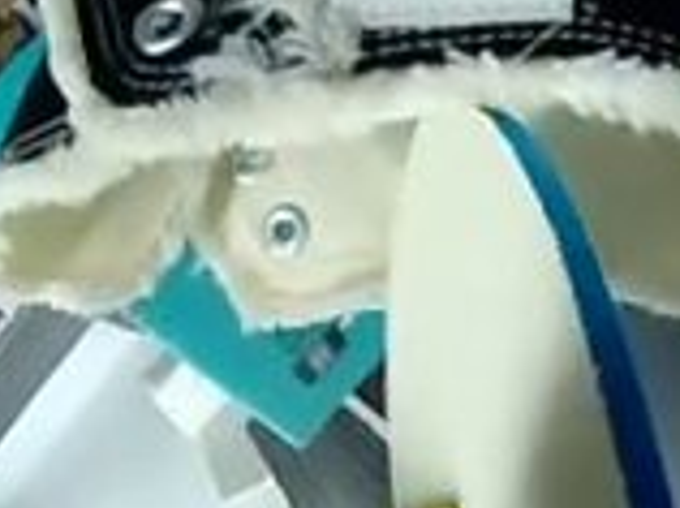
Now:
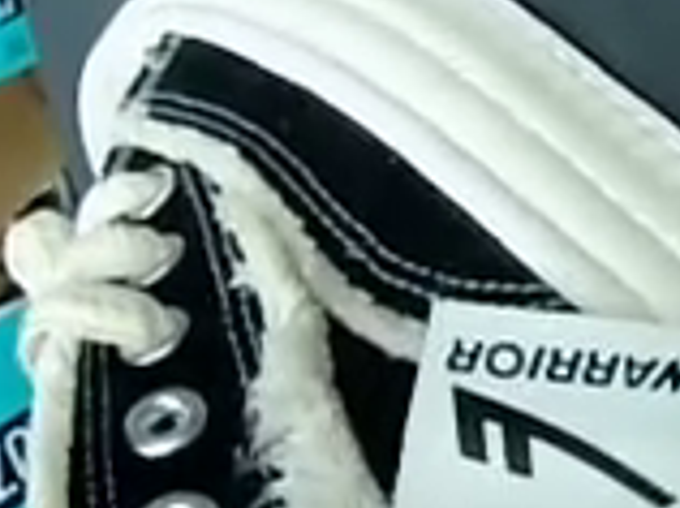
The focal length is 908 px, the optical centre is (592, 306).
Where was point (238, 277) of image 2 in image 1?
out of view
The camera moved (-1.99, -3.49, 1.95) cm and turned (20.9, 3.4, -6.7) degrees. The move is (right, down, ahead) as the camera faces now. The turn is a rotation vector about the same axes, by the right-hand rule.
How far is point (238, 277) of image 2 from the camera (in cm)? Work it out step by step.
In image 1: out of view, so can't triangulate
Estimated depth ≈ 12.2 cm
